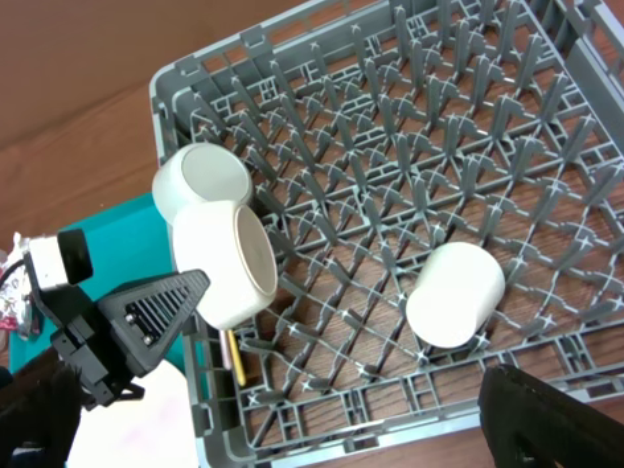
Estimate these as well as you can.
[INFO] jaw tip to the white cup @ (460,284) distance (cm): 29.6
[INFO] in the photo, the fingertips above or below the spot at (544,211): below
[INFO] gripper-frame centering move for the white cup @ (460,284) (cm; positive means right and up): 14.7, -11.7
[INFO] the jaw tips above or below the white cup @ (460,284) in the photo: below
